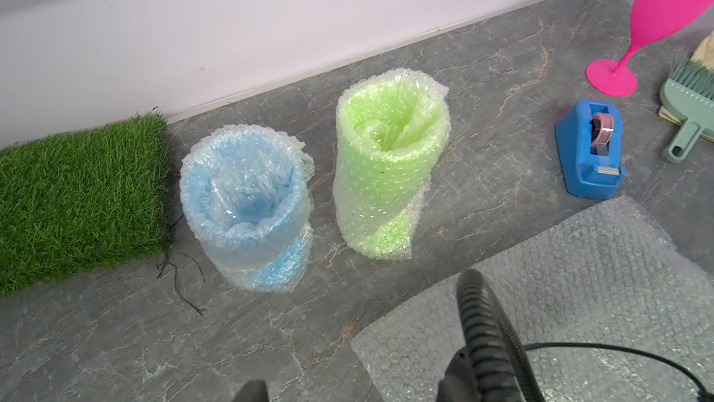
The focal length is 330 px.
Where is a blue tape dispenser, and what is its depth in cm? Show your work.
Position in the image: (591, 127)
Opposite edges: (586, 99), (594, 198)
Size in the image = √((594 − 586)² + (198 − 99)²) = 99 px
True size ≈ 12.2 cm
Depth = focal length × true size / size in the image = 330 × 12.2 / 99 = 40.7 cm
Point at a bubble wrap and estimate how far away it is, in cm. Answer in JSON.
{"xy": [392, 122], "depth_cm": 30.3}
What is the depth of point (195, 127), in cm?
49.9
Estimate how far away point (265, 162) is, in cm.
26.5
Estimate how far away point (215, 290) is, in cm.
38.8
